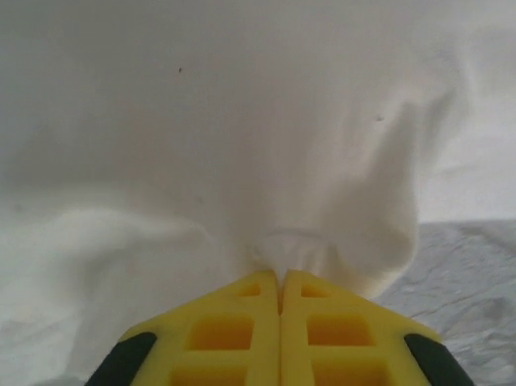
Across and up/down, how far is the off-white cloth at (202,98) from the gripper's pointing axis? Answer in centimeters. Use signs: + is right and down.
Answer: [-2.1, -3.9]
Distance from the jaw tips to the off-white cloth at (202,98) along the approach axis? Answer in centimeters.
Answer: 3.0
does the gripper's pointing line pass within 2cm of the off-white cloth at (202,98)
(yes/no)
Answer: no
